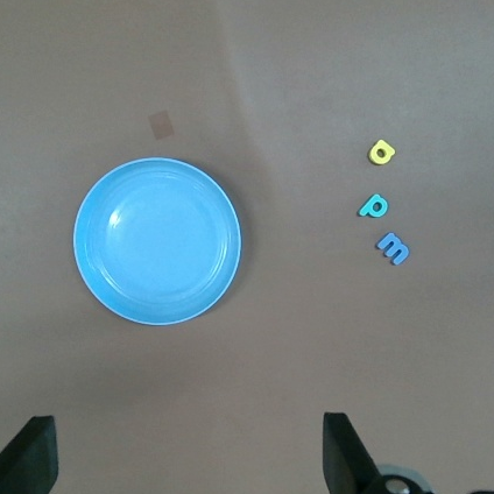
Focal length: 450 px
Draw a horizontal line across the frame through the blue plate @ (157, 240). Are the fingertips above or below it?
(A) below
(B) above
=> A
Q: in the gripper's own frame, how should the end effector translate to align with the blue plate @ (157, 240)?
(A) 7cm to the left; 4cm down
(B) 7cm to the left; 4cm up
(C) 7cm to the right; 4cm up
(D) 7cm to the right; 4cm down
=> B
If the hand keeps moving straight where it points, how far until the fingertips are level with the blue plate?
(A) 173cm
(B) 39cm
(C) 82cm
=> B
